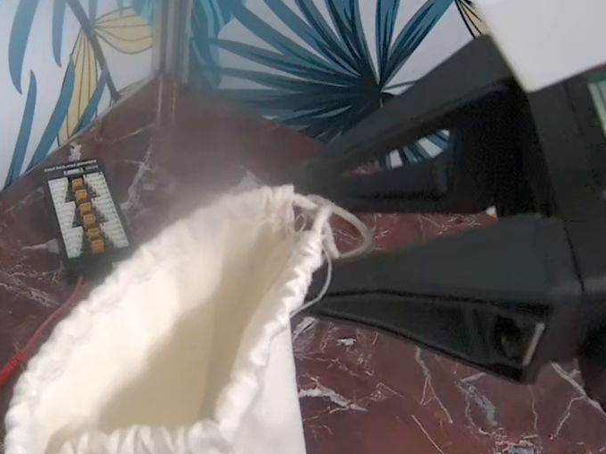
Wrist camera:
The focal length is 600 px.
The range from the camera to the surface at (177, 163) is 66.6 centimeters.
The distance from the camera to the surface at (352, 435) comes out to 48.9 centimeters.
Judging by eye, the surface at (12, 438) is 10.1 centimeters from the camera.
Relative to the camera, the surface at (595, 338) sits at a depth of 19.5 centimeters.
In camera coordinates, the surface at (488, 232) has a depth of 18.5 centimeters.
